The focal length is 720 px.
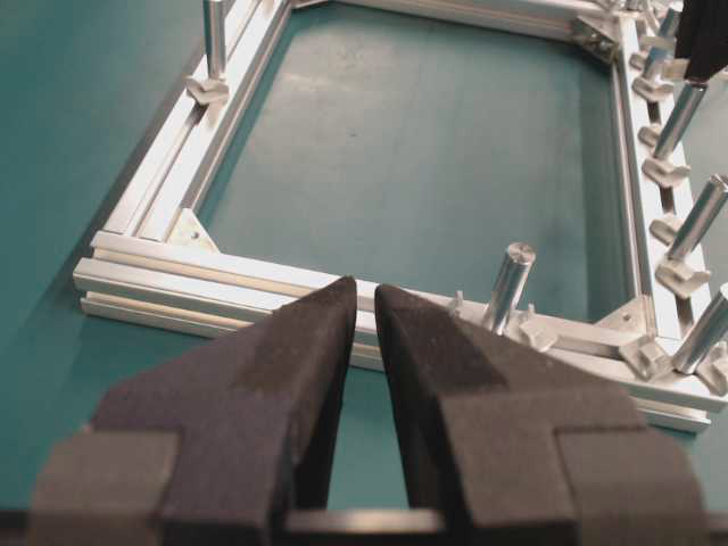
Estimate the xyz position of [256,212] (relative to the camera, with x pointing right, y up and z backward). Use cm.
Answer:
(-5.4, 3.2, -41.4)

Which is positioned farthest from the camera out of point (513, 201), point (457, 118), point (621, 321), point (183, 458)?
point (457, 118)

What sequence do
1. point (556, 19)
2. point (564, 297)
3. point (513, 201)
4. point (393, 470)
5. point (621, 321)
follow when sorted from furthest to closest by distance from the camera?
point (556, 19) > point (513, 201) > point (564, 297) > point (621, 321) > point (393, 470)

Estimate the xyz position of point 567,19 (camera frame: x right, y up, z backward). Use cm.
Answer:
(16.6, 19.2, -55.7)

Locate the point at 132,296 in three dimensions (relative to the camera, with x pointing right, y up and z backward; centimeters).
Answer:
(-10.5, -1.3, -34.8)

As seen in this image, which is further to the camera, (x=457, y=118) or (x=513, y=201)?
(x=457, y=118)

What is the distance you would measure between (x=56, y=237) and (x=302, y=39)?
248mm

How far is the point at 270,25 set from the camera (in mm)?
512

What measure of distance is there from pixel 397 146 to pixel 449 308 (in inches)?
5.93

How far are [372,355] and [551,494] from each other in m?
0.28

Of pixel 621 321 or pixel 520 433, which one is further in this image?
pixel 621 321

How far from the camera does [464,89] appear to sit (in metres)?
0.51

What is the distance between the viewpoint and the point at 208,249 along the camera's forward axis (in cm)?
36.8

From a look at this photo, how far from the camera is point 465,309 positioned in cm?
35.2

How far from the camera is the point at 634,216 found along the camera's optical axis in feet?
1.37

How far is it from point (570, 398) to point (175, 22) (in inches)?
20.62

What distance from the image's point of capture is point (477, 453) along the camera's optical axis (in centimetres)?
7.2

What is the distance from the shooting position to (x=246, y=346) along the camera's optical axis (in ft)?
0.32

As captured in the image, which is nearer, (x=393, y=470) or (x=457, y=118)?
(x=393, y=470)

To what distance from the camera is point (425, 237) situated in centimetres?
41.3

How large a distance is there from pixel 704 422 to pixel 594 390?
30.0 cm

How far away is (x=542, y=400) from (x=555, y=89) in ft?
1.60

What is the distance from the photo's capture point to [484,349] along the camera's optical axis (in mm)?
97
